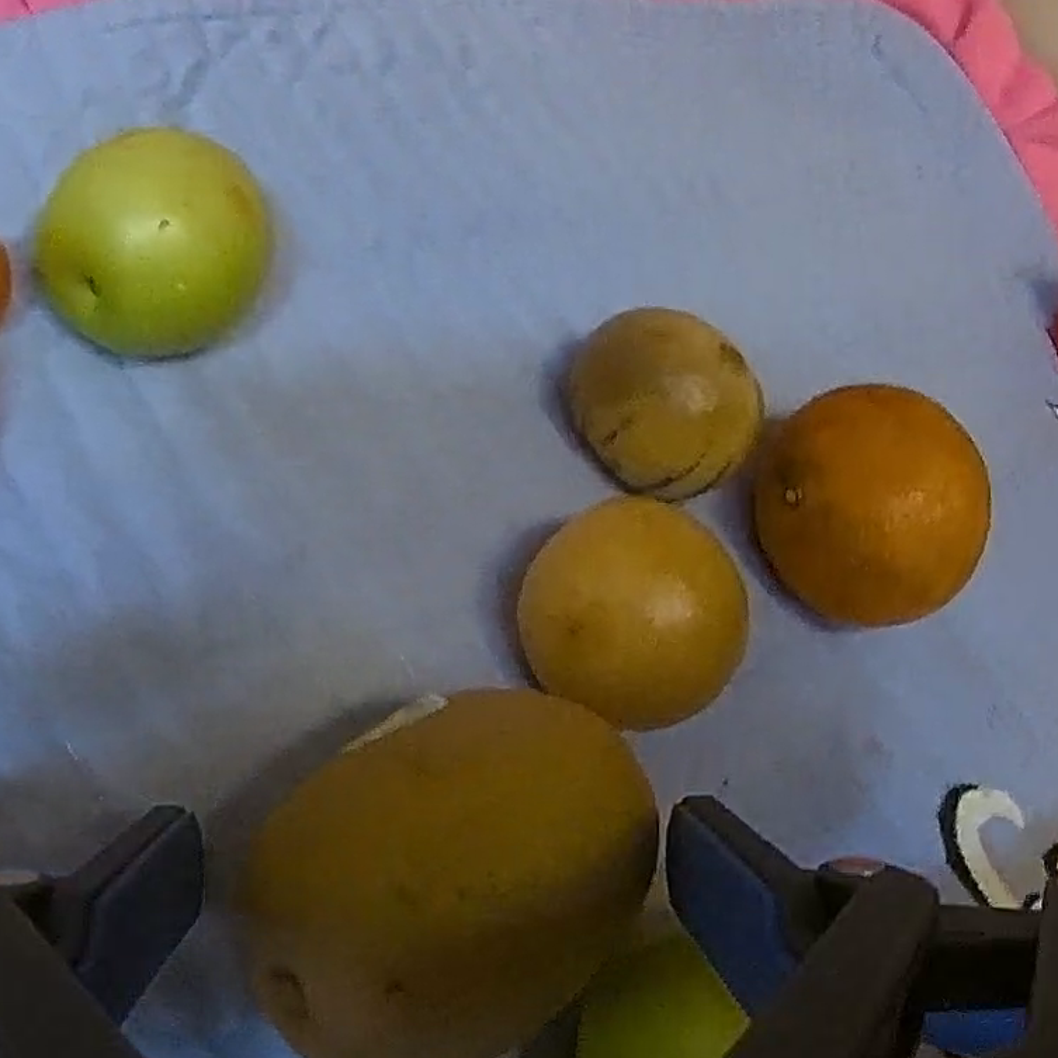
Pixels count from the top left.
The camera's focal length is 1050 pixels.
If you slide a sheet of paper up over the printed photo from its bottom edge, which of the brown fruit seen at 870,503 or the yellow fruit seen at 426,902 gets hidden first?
the yellow fruit
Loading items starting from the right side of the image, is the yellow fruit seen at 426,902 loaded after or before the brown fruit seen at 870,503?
after
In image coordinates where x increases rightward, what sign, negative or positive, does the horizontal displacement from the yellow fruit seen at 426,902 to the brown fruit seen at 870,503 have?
positive
